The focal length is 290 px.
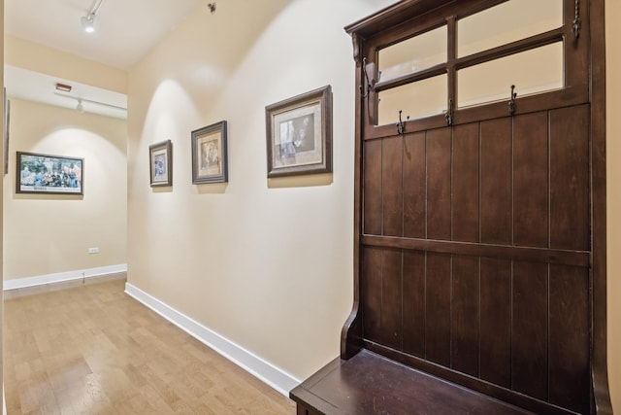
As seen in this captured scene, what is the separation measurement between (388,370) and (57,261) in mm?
5551

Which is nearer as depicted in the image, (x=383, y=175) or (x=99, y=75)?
(x=383, y=175)

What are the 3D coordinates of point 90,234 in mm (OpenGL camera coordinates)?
(-3763, -465, -4910)

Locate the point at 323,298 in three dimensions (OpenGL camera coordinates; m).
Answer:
(0.08, -0.53, -1.68)

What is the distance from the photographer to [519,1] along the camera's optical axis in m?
1.02

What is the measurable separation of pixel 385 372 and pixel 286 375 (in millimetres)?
981

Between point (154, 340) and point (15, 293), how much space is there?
9.71 feet

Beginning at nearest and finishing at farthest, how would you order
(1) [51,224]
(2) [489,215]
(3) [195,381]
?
(2) [489,215] < (3) [195,381] < (1) [51,224]

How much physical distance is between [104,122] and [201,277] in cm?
411

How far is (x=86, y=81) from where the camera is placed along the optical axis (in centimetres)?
359

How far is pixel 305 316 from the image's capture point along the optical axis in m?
1.78

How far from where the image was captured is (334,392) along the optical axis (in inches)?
40.4

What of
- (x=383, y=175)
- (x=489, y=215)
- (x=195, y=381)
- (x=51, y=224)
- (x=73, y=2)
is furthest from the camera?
(x=51, y=224)

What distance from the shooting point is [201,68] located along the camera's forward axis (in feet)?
8.57

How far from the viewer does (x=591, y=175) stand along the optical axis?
0.85 m

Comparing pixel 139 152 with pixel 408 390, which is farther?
pixel 139 152

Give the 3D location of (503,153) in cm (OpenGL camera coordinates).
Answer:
(68, 19, -101)

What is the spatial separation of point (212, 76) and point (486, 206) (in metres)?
2.38

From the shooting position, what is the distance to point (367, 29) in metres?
1.29

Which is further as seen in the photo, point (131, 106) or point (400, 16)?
point (131, 106)

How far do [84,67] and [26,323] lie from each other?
2999 millimetres

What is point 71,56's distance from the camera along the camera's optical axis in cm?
346

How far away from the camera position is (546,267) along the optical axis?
929 mm
